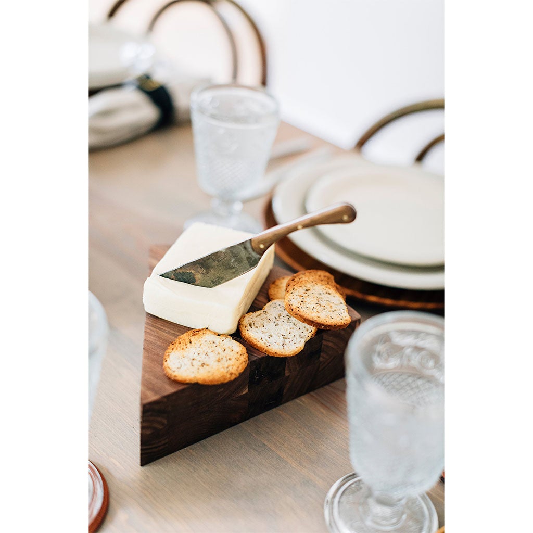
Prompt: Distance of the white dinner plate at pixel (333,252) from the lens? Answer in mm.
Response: 855

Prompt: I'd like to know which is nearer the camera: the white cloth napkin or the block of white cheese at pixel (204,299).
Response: block of white cheese

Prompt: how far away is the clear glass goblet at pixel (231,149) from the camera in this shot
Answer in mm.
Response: 863

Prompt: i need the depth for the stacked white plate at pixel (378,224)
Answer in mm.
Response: 912

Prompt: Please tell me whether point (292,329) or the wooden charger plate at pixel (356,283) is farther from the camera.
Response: wooden charger plate at pixel (356,283)

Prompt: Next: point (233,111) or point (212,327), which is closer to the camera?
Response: point (212,327)

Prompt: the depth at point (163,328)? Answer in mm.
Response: 695

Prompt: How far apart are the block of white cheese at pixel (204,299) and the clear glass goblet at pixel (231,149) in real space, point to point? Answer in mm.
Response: 218

